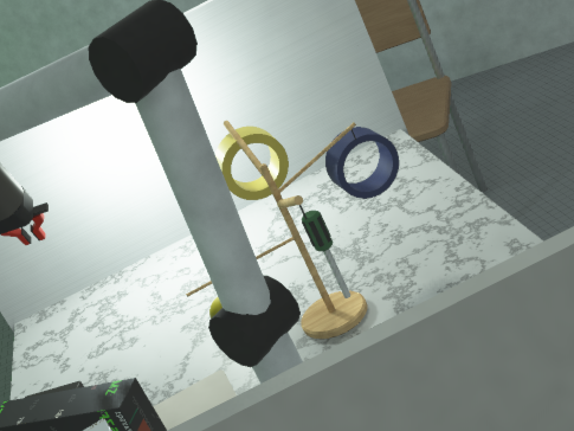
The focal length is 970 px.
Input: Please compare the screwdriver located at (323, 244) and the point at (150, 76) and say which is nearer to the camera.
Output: The point at (150, 76), by the look of it.
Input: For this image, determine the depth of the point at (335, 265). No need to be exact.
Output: Approximately 1.3 m.
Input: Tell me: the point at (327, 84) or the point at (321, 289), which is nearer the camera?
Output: Pretty sure it's the point at (321, 289).
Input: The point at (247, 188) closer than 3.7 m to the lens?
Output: Yes
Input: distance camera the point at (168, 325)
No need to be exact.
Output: Estimated at 1.7 m.
